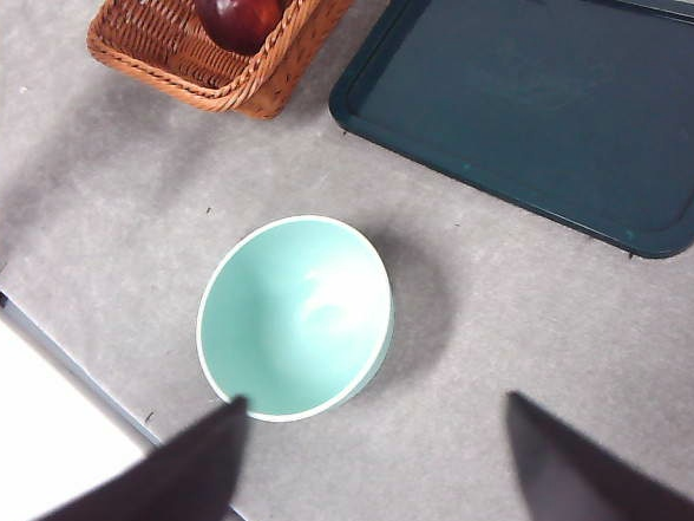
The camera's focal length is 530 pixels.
Q1. Are the gripper and the teal bowl near x=294, y=321 aligned to within 4 cm?
A1. no

Q2. How far forward is the teal bowl near x=294, y=321, measured from the fingertips along where the gripper points?
A2. 20.3 cm

Q3. Determine the lateral and vertical displacement of the end effector required to align it with the dark tray near x=594, y=112 in the gripper frame.
A3. right: 13.6 cm and up: 5.0 cm

Q4. Given the gripper's current pointing direction, how far ahead of the fingertips is the dark tray near x=594, y=112?
A4. 24.7 cm

